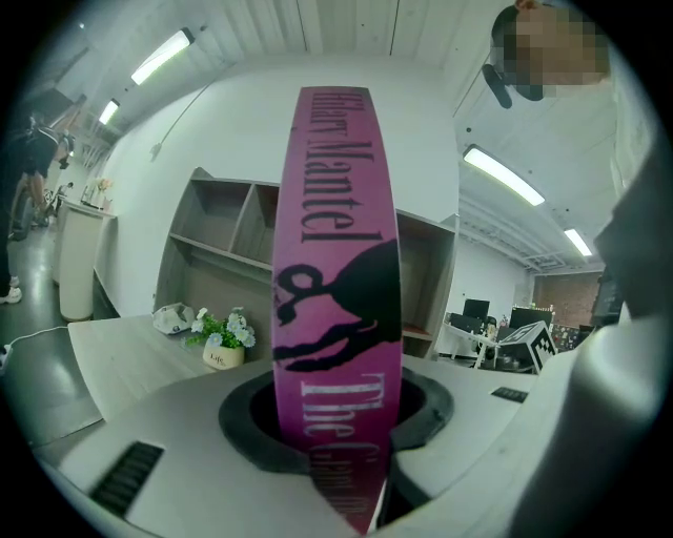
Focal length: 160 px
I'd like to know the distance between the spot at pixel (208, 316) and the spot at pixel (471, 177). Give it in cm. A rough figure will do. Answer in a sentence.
The segment joining the spot at pixel (208, 316) and the spot at pixel (471, 177) has a length of 284 cm.
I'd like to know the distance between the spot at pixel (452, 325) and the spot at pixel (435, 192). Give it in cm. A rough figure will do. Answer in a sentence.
The segment joining the spot at pixel (452, 325) and the spot at pixel (435, 192) has a length of 315 cm.
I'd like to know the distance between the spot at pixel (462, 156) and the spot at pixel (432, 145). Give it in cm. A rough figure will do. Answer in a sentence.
The segment joining the spot at pixel (462, 156) and the spot at pixel (432, 145) has a length of 151 cm.
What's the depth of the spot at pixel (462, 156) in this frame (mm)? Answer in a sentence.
From the lens, the spot at pixel (462, 156) is about 1314 mm away.
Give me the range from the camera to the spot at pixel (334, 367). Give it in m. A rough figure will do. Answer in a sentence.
The spot at pixel (334, 367) lies at roughly 0.06 m from the camera.
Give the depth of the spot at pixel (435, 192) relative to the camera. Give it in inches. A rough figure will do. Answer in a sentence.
The spot at pixel (435, 192) lies at roughly 20 in from the camera.
